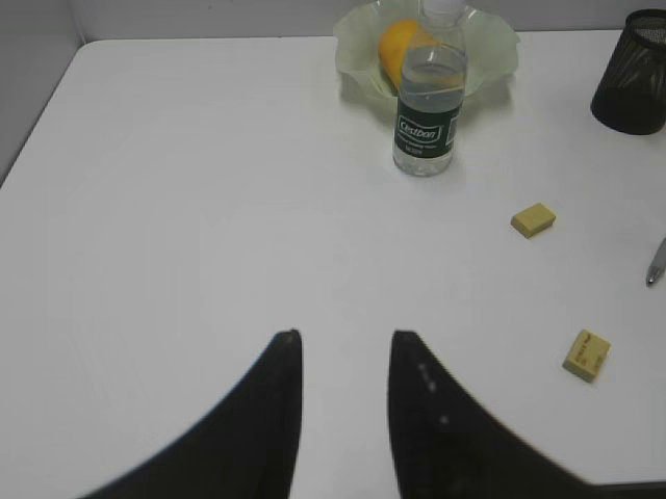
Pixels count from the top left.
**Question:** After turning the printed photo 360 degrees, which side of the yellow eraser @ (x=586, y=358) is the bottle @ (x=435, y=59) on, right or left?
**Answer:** Left.

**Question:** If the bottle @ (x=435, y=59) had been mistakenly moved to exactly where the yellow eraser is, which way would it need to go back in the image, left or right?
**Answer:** Left.

